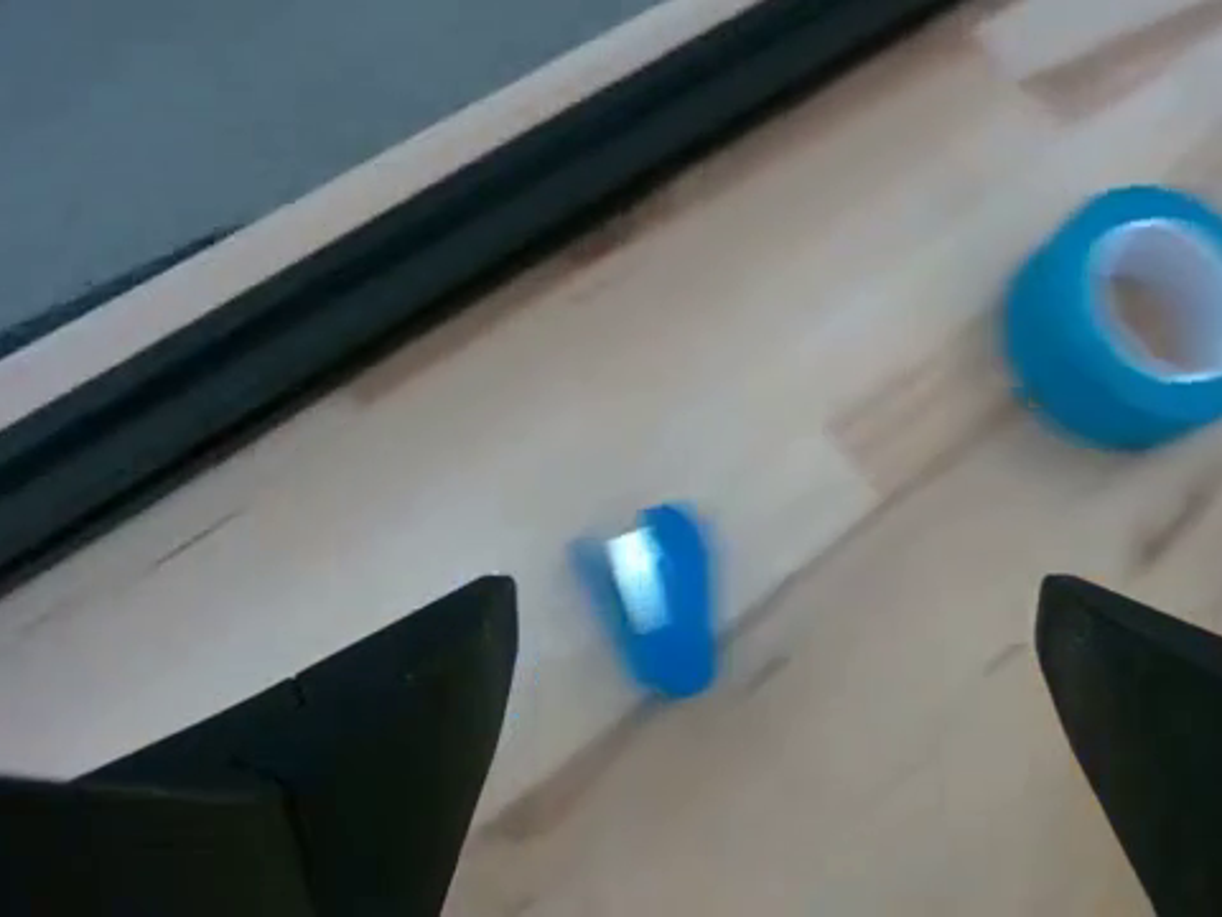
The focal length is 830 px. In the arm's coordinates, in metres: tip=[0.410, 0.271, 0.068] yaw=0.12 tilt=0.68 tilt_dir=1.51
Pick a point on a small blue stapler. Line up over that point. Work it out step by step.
Small blue stapler: pixel (655, 599)
Spot straight below the gripper: (721, 653)
Error right in the image ≈ -0.014 m
Error up in the image ≈ 0.011 m
Image right, in the arm's axes = (cos(yaw), sin(yaw)) = (cos(0.12), sin(0.12)) = (0.993, 0.120)
Image up, in the arm's axes = (-sin(yaw), cos(yaw)) = (-0.120, 0.993)
Move = error right · image right + error up · image up = -0.014 · (0.993, 0.120) + 0.011 · (-0.120, 0.993) = (-0.015, 0.009) m
New position = tip + move = (0.410, 0.271) + (-0.015, 0.009) = (0.395, 0.280) m
Length of the move = √((-0.015)² + 0.009²) = 0.017 m
Lined up before the move (within 0.02 m)? 0.017 < 0.02, so yes
